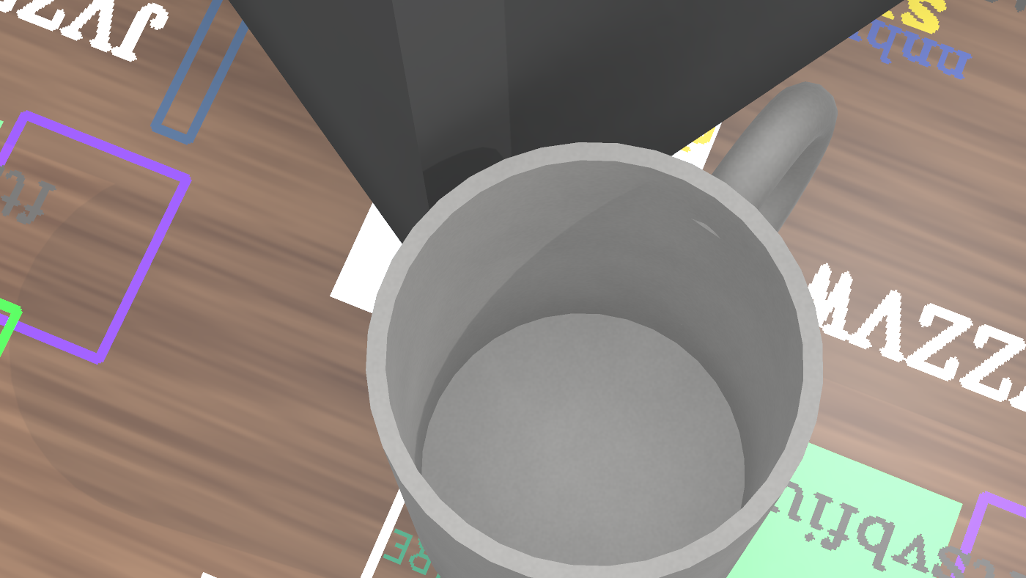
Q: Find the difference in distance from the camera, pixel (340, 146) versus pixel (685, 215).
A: 77 mm more distance.
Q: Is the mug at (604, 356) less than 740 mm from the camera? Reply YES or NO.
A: YES
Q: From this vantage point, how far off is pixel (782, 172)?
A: 319 mm, roughly.
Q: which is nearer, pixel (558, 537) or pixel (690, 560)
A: Pixel (690, 560).
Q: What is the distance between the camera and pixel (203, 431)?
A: Maybe 390 mm.
